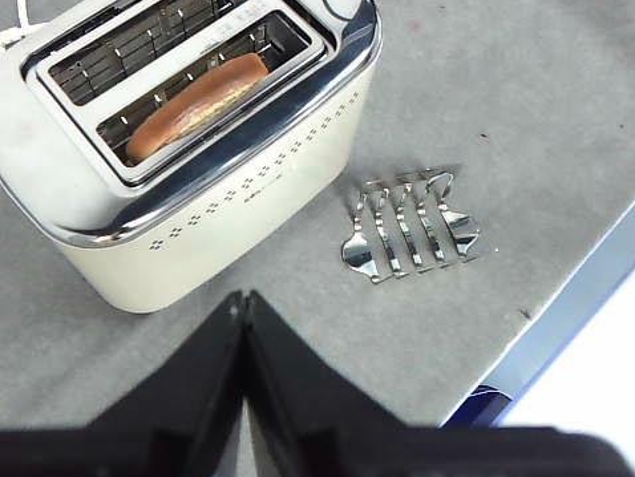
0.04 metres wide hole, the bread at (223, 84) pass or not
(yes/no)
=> yes
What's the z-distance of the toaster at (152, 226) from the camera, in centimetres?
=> About 33.0 centimetres from the camera.
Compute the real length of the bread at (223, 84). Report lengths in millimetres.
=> Best guess, 97 millimetres.
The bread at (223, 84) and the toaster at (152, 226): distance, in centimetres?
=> Estimated: 9.1 centimetres.
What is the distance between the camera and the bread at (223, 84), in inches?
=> Looks like 13.7 inches.
